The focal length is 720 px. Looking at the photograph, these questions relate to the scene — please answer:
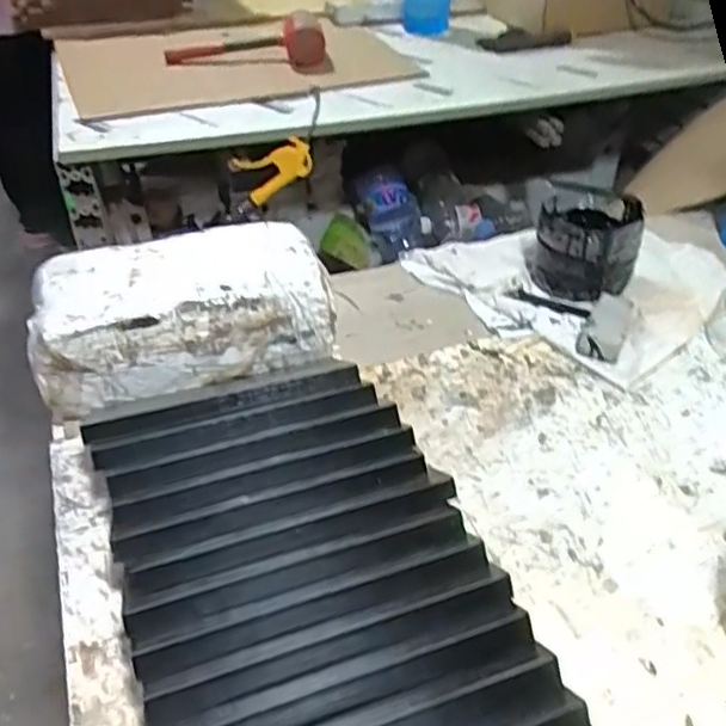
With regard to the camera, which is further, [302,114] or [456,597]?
[302,114]

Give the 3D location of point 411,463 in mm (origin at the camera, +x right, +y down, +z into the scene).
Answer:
(32, 68, 481)

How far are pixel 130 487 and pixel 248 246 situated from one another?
0.236 metres

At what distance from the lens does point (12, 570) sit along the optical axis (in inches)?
66.48

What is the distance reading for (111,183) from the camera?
1.454 metres

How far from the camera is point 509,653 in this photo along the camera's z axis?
0.378m

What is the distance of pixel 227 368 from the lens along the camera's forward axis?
0.609 m

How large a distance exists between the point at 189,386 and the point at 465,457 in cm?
23.9

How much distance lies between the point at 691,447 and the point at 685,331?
121 mm

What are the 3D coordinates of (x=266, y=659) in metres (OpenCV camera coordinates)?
(-0.050, 0.155, 0.376)

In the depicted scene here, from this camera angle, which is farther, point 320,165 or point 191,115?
point 320,165

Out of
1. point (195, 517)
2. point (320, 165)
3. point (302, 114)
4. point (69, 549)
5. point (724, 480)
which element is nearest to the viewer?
point (195, 517)

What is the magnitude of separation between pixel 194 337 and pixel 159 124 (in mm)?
772

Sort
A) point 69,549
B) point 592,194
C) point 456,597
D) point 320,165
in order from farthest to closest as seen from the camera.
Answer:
1. point 320,165
2. point 592,194
3. point 69,549
4. point 456,597

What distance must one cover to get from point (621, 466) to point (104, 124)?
1007mm

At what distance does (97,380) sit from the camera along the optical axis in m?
0.582

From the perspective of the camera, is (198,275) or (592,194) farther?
(592,194)

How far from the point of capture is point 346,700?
0.363 m

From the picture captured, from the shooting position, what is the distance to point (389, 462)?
481mm

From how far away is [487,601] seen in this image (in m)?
0.401

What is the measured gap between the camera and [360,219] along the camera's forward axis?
1656 mm

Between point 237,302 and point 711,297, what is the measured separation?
18.33 inches

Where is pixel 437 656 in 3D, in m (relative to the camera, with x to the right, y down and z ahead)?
(0.039, 0.154, 0.378)
